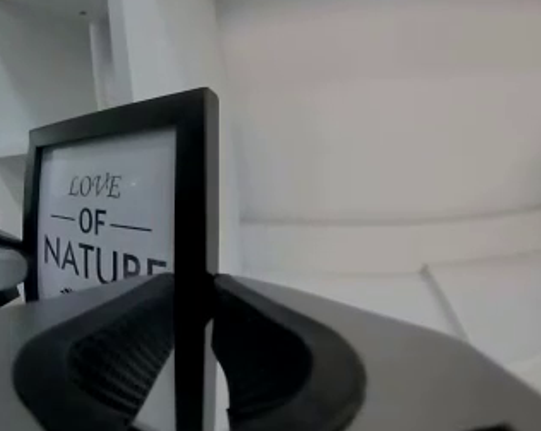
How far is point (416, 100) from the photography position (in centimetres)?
33.7

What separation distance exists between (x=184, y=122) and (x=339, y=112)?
1.016ft

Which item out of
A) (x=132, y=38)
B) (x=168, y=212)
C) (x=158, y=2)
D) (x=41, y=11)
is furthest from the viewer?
(x=41, y=11)

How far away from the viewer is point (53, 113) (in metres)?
0.30

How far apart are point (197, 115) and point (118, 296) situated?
81 millimetres

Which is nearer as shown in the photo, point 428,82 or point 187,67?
point 187,67

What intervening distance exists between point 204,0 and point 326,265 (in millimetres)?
435

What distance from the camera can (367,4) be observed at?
0.30 meters

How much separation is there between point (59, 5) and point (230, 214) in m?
0.44

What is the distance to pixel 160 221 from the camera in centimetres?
11.3

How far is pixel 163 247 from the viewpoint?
114 mm

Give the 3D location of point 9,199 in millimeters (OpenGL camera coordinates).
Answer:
(-350, 2, -244)

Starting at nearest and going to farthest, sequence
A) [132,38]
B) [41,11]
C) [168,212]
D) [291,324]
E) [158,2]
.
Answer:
[291,324], [168,212], [132,38], [158,2], [41,11]

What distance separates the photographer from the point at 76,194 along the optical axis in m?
0.12

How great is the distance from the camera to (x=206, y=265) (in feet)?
0.37

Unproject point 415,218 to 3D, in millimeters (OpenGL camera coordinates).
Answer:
(218, -10, -393)

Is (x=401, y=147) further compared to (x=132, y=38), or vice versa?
(x=401, y=147)

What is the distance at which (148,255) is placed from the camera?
11.5 cm

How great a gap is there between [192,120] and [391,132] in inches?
13.25

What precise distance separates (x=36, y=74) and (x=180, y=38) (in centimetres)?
27.0

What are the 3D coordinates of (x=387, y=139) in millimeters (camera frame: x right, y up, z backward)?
(171, 101, -363)

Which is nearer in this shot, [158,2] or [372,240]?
[158,2]

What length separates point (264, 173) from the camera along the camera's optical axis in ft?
1.34
